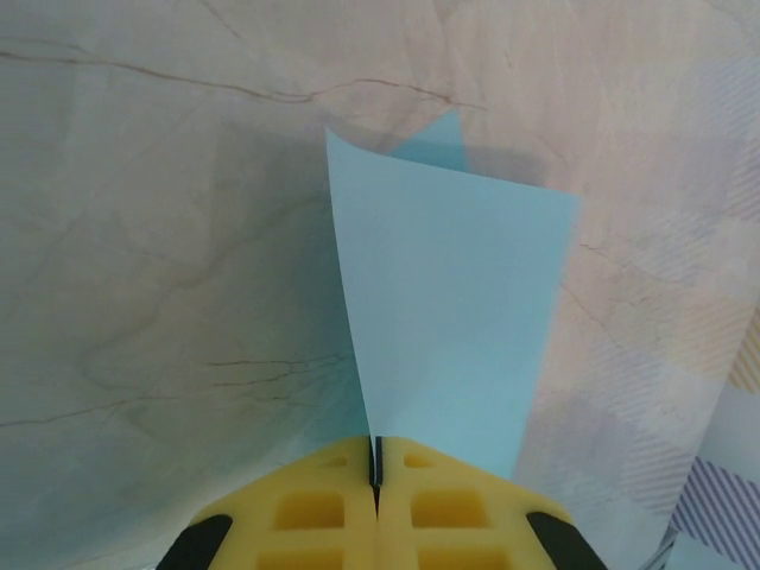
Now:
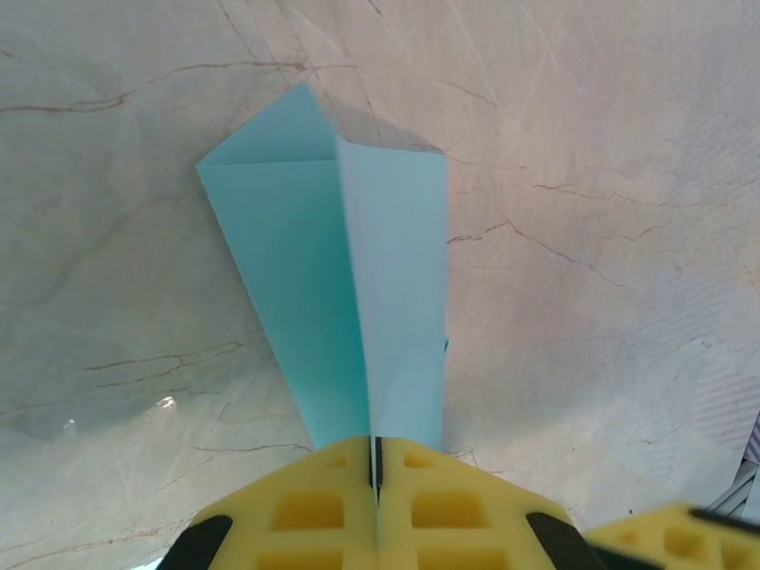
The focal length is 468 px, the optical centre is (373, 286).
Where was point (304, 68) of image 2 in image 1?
[450, 101]
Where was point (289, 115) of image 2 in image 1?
[430, 142]
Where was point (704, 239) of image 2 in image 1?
[677, 313]
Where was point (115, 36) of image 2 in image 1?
[322, 37]
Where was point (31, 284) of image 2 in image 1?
[188, 265]
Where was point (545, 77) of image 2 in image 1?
[605, 150]
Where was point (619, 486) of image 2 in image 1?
hidden
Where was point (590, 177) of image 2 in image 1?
[617, 244]
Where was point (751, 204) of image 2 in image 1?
[710, 289]
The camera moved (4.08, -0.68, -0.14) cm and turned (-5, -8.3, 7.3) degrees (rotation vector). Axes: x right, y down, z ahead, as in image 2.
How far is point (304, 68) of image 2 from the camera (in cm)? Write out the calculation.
Same point in image 1: (450, 101)
Lens distortion: small
Corrected for the turn = (450, 101) rotated by (5, 8.3, -7.3) degrees = (497, 31)
Disparity in x = 497 - 304 = 193 px
Pixels from centre = 497 - 373 = 124 px
Depth = (focal length · move right - pixels from centre · move ahead) / disparity = (468 · 4.08 - 124 · (-0.14)) / 193 = (1909.44 - (-17.36)) / 193 = 1926.8 / 193 = 10.0 cm
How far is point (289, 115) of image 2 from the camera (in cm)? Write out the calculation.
Same point in image 1: (430, 142)
Lens distortion: small
Corrected for the turn = (430, 142) rotated by (5, 8.3, -7.3) degrees = (481, 80)
Disparity in x = 481 - 289 = 192 px
Pixels from centre = 481 - 373 = 108 px
Depth = (focal length · move right - pixels from centre · move ahead) / disparity = (468 · 4.08 - 108 · (-0.14)) / 192 = (1909.44 - (-15.12)) / 192 = 1924.56 / 192 = 10.0 cm
